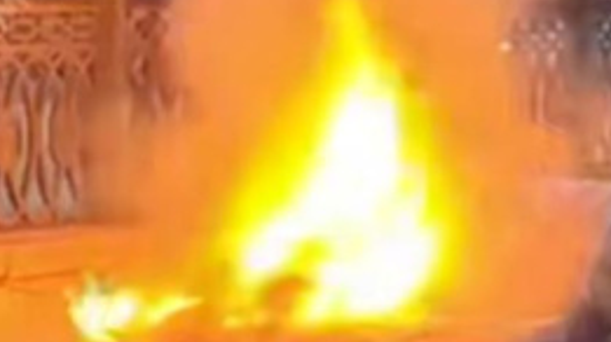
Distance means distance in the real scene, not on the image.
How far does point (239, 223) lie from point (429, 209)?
0.82m

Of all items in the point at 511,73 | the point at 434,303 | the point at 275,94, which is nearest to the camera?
the point at 434,303

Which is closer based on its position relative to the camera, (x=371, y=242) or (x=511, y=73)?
(x=371, y=242)

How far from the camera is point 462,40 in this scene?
15634 mm

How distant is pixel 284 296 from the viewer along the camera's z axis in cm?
1208

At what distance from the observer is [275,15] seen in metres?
14.6

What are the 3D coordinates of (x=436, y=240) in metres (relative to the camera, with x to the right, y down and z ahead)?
(0.50, 0.26, 12.43)

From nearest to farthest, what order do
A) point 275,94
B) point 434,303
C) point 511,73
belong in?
point 434,303, point 275,94, point 511,73

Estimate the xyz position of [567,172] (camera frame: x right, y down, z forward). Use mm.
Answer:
(1422, 6, 17633)

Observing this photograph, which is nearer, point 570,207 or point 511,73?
point 570,207

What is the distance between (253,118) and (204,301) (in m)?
2.34

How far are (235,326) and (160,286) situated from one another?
1.86 feet

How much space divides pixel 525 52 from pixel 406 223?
4.94 m

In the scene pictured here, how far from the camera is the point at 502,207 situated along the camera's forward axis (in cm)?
1252

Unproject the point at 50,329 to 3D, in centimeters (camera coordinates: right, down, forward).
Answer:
(-110, 68, 1405)

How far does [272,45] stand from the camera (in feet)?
47.5

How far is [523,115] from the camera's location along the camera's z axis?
55.1ft

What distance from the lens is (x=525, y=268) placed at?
12.2 metres

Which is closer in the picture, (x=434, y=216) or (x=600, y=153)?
(x=434, y=216)

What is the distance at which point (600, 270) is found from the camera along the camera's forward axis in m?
12.4

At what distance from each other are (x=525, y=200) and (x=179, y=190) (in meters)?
2.27

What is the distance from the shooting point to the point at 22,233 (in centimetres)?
1396

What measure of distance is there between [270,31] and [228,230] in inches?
74.2
